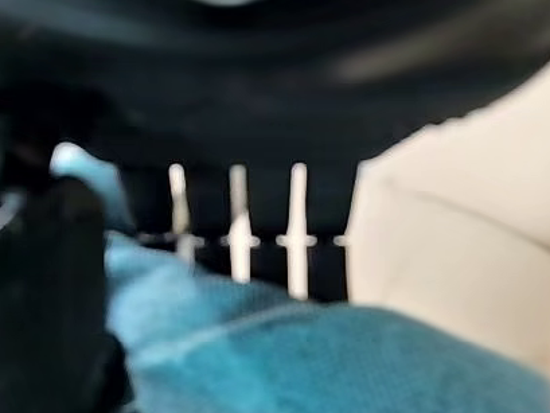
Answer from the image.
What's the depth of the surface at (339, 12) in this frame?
Around 0.049 m.

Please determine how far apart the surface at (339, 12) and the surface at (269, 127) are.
Around 0.021 m.

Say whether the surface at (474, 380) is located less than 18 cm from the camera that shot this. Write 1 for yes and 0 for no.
1

